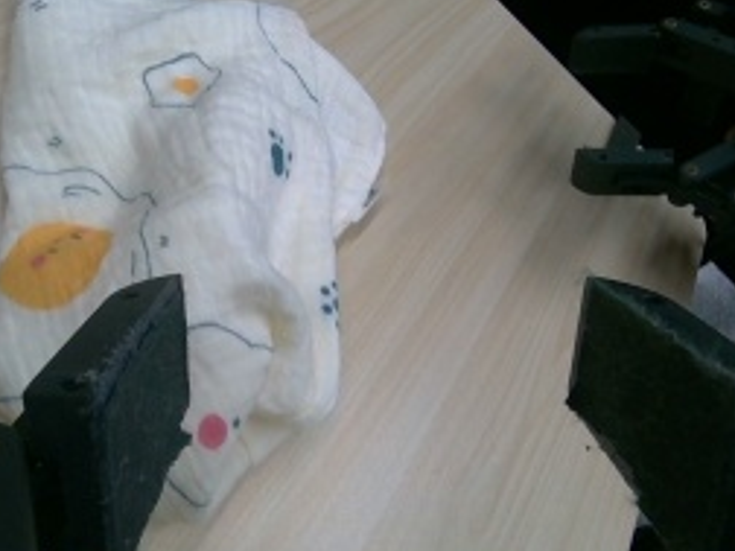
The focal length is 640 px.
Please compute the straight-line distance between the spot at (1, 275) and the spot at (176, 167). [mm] around 58 mm
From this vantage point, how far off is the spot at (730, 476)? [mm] around 71 mm
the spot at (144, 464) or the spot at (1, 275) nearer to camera the spot at (144, 464)
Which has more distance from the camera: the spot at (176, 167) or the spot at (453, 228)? the spot at (453, 228)
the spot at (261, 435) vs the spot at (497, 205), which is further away the spot at (497, 205)
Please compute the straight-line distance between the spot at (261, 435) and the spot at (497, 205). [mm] around 187 mm
